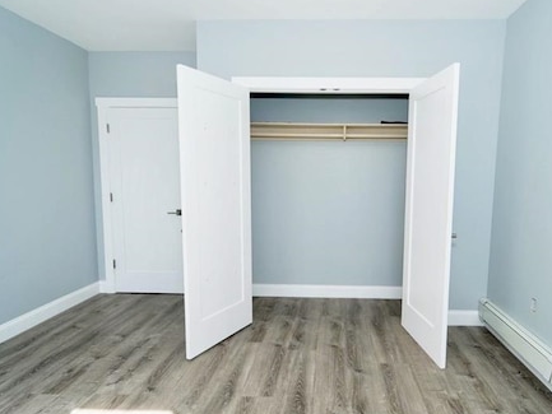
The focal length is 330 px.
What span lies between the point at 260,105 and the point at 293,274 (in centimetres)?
185

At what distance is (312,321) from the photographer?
298 cm

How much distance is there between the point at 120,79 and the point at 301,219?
2.48 metres

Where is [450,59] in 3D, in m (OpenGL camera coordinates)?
(1.49, 1.26, -2.57)

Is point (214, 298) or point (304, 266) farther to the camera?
point (304, 266)

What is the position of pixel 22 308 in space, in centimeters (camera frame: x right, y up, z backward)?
(-213, -88, -317)

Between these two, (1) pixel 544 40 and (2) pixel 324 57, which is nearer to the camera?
(1) pixel 544 40

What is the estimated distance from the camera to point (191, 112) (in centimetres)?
239

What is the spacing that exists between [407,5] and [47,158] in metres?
3.44

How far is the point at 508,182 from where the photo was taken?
2.36 metres

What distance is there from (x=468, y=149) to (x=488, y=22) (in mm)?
1059

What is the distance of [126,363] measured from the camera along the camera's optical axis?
8.30 feet

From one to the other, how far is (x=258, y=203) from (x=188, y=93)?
1.48 metres

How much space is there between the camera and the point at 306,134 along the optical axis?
10.6 ft

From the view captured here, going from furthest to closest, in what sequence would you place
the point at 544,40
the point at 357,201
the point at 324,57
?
the point at 357,201 > the point at 324,57 > the point at 544,40

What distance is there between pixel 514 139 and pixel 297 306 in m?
2.47

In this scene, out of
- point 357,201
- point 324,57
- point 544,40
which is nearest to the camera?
point 544,40

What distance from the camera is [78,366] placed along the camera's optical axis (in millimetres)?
2549

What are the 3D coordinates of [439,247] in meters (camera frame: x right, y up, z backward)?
(1.16, -0.29, -2.13)

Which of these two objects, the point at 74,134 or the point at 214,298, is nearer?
the point at 214,298

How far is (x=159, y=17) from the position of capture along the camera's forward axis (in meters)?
2.92

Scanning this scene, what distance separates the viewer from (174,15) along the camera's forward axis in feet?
9.46

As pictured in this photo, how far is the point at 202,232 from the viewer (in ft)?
8.27
